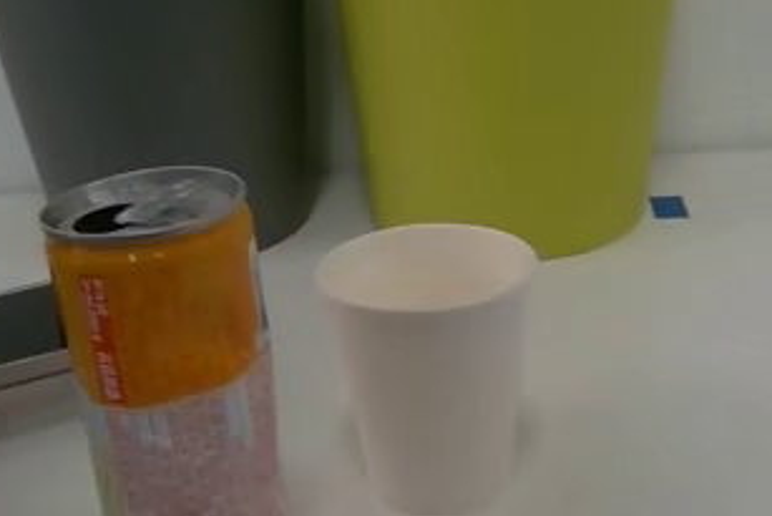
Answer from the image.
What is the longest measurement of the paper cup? It's 101mm long.
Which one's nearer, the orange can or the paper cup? That's the orange can.
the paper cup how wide Probably around 57mm.
